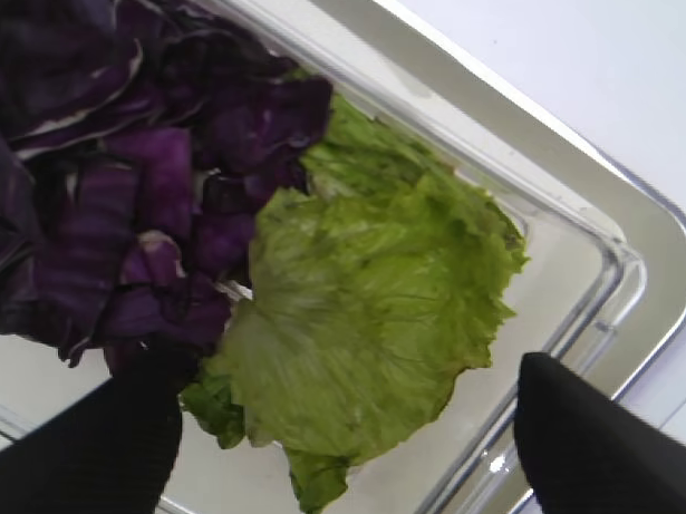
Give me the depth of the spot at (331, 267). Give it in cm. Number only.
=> 14.8
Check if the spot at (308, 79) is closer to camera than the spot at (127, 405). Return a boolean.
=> false
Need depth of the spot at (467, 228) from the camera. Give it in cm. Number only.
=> 15.1
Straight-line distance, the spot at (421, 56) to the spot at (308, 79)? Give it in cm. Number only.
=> 3.9
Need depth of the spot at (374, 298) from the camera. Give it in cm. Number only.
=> 15.7
